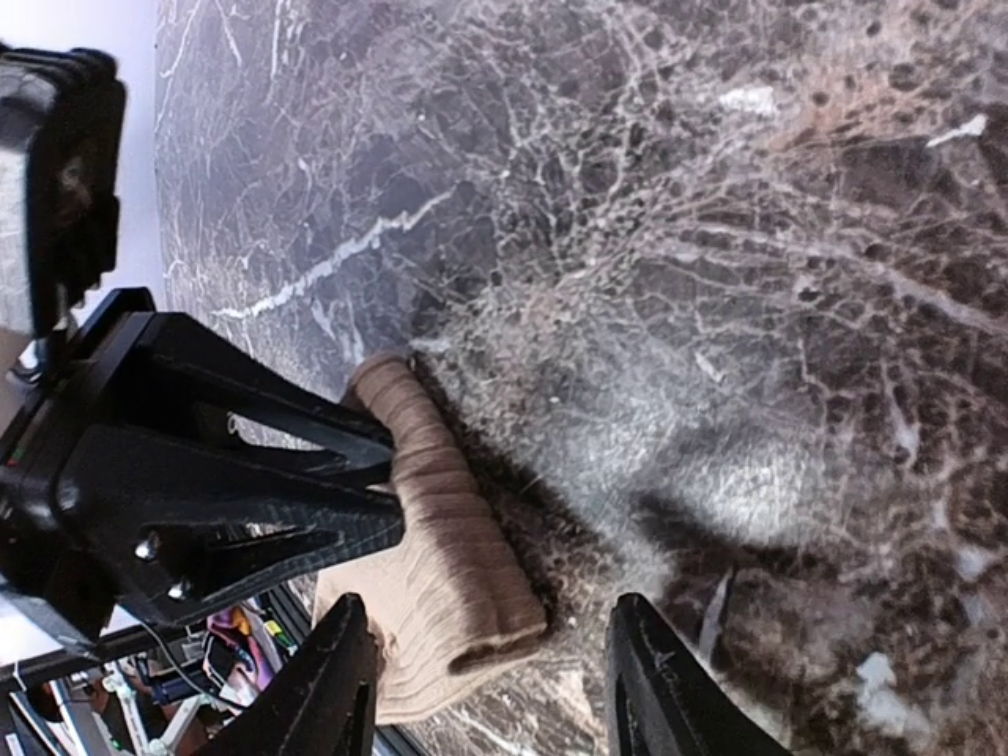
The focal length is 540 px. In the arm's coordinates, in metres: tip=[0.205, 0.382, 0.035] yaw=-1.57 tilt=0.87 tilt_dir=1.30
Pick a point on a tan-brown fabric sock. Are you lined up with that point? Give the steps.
Tan-brown fabric sock: at (457, 613)
Where the gripper would land, going straight down: (584, 593)
Offset right in the picture ≈ -0.011 m
Offset up in the picture ≈ 0.002 m
Picture right, in the arm's axes = (cos(yaw), sin(yaw)) = (cos(-1.57), sin(-1.57)) = (0.001, -1.000)
Picture up, in the arm's axes = (-sin(yaw), cos(yaw)) = (1.000, 0.001)
Move = offset right × picture right + offset up × picture up = -0.011 × (0.001, -1.000) + 0.002 × (1.000, 0.001) = (0.002, 0.011) m
Goal = tip + move = (0.205, 0.382) + (0.002, 0.011) = (0.207, 0.393) m
Length of the move = √(0.002² + 0.011²) = 0.011 m
Lined up (within 0.02 m)? 0.011 < 0.02, so yes
